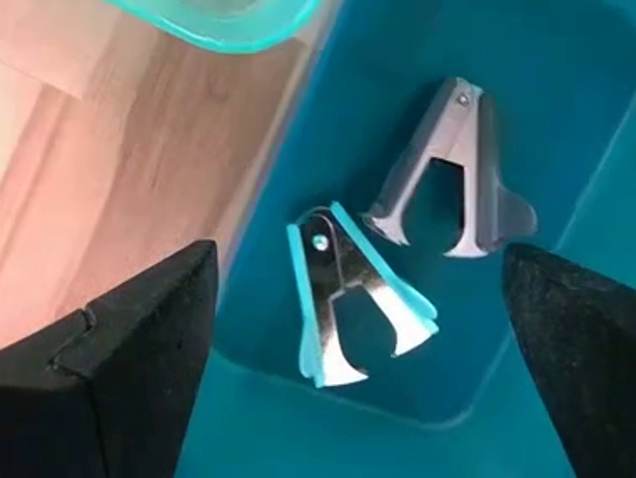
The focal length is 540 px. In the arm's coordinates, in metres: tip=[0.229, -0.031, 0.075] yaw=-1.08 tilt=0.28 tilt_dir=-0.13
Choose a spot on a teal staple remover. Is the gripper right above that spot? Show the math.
Teal staple remover: pixel (323, 271)
Spot straight below the gripper: (310, 216)
Gap right in the picture ≈ 0.003 m
Gap up in the picture ≈ -0.018 m
Picture right, in the arm's axes = (cos(yaw), sin(yaw)) = (cos(-1.08), sin(-1.08)) = (0.471, -0.882)
Picture up, in the arm's axes = (-sin(yaw), cos(yaw)) = (0.882, 0.471)
Move = gap right · picture right + gap up · picture up = 0.003 · (0.471, -0.882) + (-0.018) · (0.882, 0.471) = (-0.014, -0.011) m
Target = tip + move = (0.229, -0.031) + (-0.014, -0.011) = (0.215, -0.042) m
Length of the move = √((-0.014)² + (-0.011)²) = 0.018 m
Lined up (within 0.02 m)? 0.018 < 0.02, so yes
